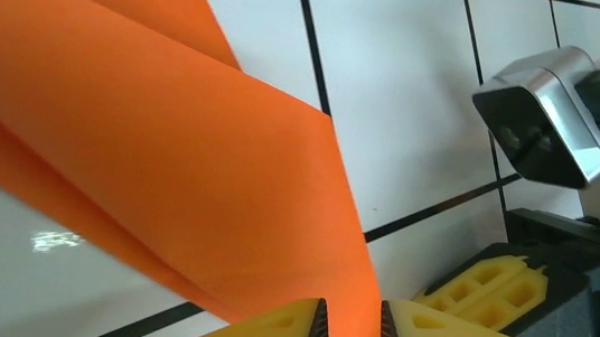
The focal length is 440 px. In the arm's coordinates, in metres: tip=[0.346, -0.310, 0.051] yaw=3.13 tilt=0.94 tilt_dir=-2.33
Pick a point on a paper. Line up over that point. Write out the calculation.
Paper: pixel (194, 167)
Going straight down, the gripper lands at: (255, 299)
Gap right in the picture ≈ -0.021 m
Gap up in the picture ≈ 0.035 m
Picture right, in the arm's axes = (cos(yaw), sin(yaw)) = (cos(3.13), sin(3.13)) = (-1.000, 0.012)
Picture up, in the arm's axes = (-sin(yaw), cos(yaw)) = (-0.012, -1.000)
Move = gap right × picture right + gap up × picture up = -0.021 × (-1.000, 0.012) + 0.035 × (-0.012, -1.000) = (0.021, -0.035) m
Goal = tip + move = (0.346, -0.310) + (0.021, -0.035) = (0.367, -0.345) m
Distance to move = √(0.021² + (-0.035)²) = 0.041 m
Lined up already (within 0.02 m)? 0.041 ≥ 0.02, so no
